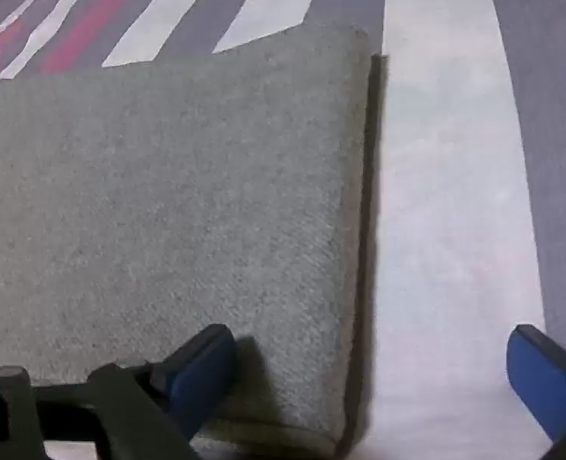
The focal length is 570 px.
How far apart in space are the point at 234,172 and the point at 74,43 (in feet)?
1.07

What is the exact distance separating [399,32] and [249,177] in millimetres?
109

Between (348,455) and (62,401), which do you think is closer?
(62,401)

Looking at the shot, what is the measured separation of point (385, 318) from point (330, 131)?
0.250 feet

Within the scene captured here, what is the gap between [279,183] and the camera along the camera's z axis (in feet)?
0.63

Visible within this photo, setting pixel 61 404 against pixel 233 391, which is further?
pixel 233 391

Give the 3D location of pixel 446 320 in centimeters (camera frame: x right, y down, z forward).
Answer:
(4.3, 2.4, 14.4)

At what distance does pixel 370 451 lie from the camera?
0.422ft

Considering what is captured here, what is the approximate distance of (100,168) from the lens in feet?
0.80

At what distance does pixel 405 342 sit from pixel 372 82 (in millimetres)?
127

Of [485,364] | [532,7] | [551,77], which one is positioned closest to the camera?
[485,364]

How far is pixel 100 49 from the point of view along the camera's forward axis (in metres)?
0.40

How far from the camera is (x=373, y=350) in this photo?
149 mm

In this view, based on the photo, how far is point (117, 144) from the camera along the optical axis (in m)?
0.25

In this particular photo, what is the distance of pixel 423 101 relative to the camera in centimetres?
20.9

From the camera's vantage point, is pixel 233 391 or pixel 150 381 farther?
pixel 233 391

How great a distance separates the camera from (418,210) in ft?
0.57

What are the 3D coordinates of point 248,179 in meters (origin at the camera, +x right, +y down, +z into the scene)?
(-0.012, -0.018, 0.200)

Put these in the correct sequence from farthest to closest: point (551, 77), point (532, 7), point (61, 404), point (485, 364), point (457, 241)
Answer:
point (532, 7)
point (551, 77)
point (457, 241)
point (485, 364)
point (61, 404)

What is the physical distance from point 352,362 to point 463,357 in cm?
3.0

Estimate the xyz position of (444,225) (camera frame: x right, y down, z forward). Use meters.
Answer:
(0.049, -0.001, 0.166)

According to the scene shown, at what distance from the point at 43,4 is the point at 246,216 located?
626mm

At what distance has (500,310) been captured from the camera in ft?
0.46
